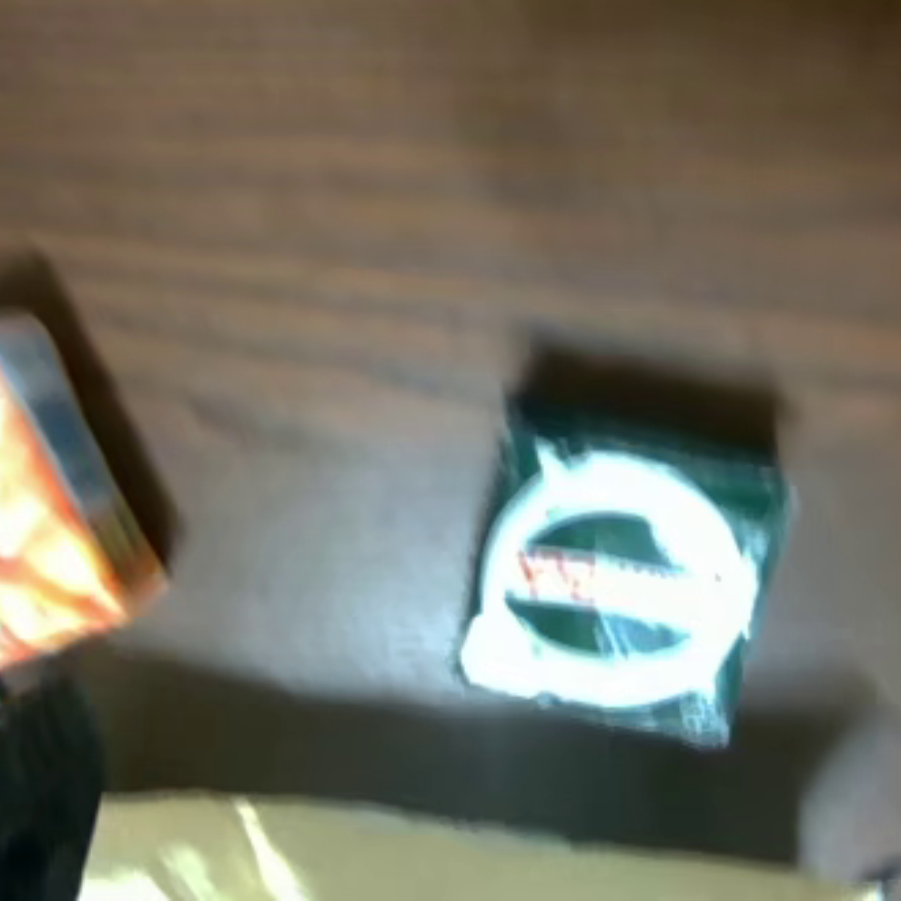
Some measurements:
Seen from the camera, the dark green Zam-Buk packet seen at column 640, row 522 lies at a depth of 0.180 metres.
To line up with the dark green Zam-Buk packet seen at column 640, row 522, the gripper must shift right.
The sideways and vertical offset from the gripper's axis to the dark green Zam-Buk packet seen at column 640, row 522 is 0.024 metres right and 0.025 metres down.
